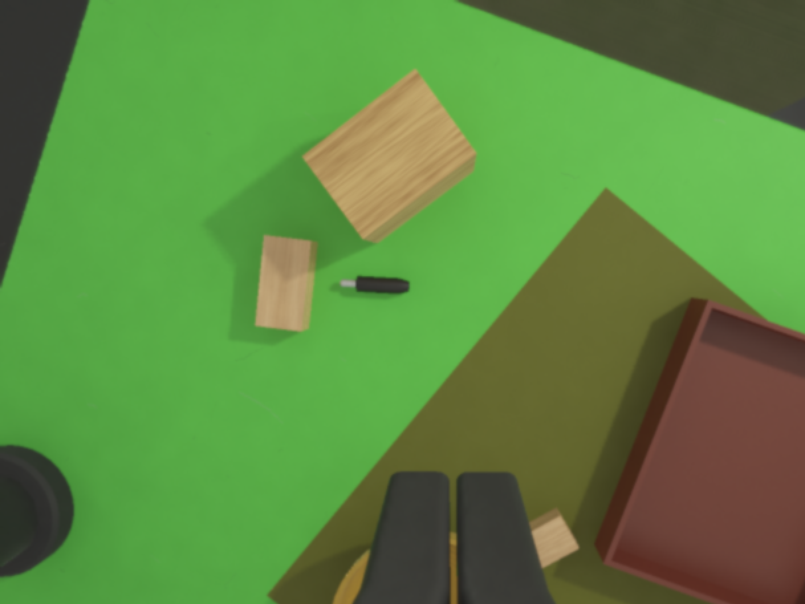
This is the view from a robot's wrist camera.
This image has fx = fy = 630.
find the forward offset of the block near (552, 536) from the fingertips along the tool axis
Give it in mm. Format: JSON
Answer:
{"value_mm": 245}
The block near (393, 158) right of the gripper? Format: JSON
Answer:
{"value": false}
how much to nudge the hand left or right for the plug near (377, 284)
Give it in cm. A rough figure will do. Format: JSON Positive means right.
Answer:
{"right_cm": -5}
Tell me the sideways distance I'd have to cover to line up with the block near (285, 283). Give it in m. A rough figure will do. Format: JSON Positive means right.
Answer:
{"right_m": -0.11}
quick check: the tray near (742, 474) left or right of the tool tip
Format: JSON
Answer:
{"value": "right"}
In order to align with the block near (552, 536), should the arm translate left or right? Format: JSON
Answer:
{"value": "right"}
